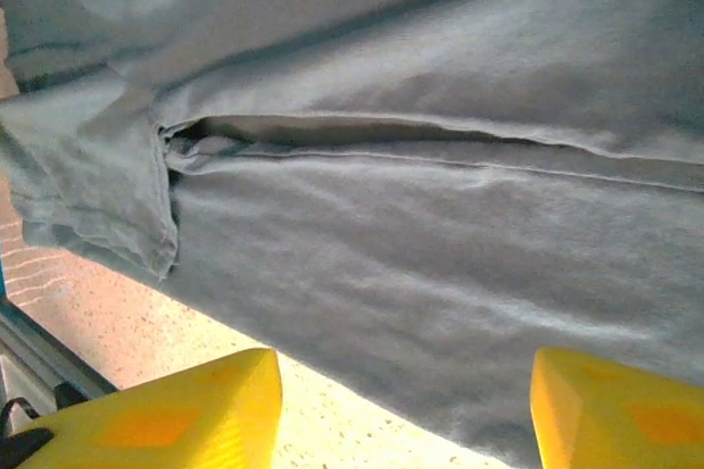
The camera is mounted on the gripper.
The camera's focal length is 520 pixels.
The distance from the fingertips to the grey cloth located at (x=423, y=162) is 4.8 inches.
